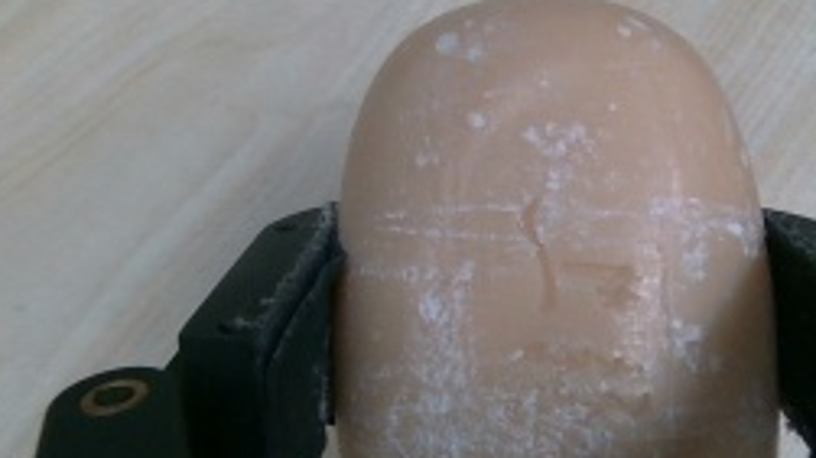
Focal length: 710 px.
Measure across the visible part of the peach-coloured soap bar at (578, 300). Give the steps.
True size ≈ 4.9 cm
Edge pixels: (339, 300), (768, 300)
Size in the image = 768 - 339 = 429 px
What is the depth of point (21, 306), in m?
0.148
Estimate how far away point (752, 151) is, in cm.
17.3
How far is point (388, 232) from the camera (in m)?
0.078
